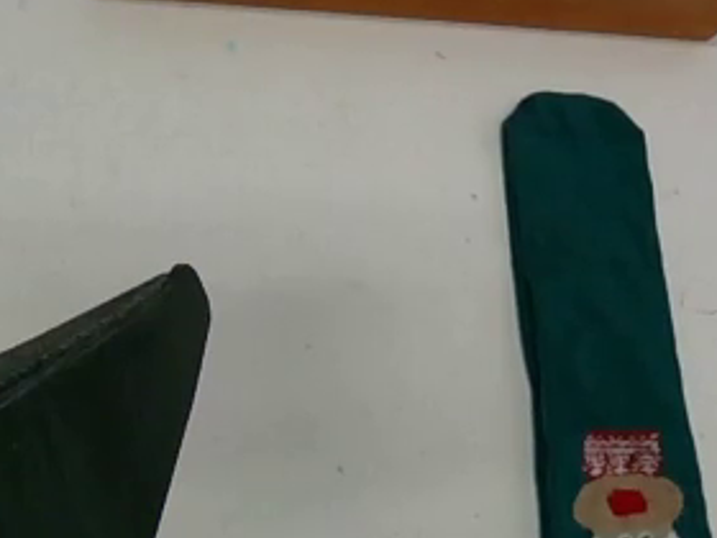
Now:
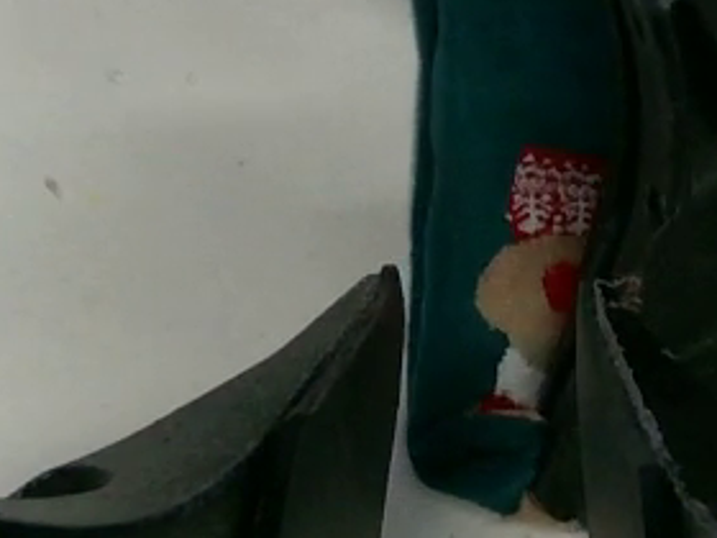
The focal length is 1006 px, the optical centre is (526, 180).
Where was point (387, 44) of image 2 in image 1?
[491, 383]
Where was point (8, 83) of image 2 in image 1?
[323, 421]
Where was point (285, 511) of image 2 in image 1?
on the gripper
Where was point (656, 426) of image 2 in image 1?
on the gripper
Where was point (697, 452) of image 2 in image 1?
on the gripper
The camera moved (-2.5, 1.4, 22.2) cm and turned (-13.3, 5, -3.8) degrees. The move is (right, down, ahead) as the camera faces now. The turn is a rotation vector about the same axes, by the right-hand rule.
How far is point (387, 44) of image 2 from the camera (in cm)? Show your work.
Same point in image 1: (491, 383)
Lens distortion: small
Corrected for the turn = (491, 383) rotated by (13.3, -5, 3.8) degrees = (398, 142)
Parallax in y = 142 - 44 = 98 px
Pixels from centre = 142 - 180 = -38 px
Depth = (focal length * move down - pixels from centre * move ahead) / parallax = (1006 * 1.4 - (-38) * 22.2) / 98 = (1408.4 - (-843.6)) / 98 = 2252 / 98 = 23.0 cm
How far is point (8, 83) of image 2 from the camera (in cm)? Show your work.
Same point in image 1: (323, 421)
Lens distortion: small
Corrected for the turn = (323, 421) rotated by (13.3, -5, 3.8) degrees = (228, 169)
Parallax in x = 228 - 8 = 220 px
Pixels from centre = 228 - 526 = -298 px
Depth = (focal length * move right - pixels from centre * move ahead) / parallax = (1006 * (-2.5) - (-298) * 22.2) / 220 = (-2515 - (-6615.6)) / 220 = 4100.6 / 220 = 18.6 cm
